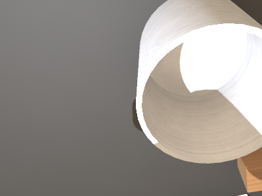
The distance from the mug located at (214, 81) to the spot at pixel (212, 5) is 81 millimeters.
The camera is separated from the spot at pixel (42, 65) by 224 millimeters.
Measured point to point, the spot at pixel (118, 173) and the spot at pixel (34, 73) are 131 millimeters apart.
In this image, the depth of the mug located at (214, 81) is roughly 218 millimeters.
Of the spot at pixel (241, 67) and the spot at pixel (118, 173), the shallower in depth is the spot at pixel (241, 67).
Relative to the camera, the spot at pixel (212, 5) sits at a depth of 149 millimeters.
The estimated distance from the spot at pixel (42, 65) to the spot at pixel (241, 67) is 157 millimeters.
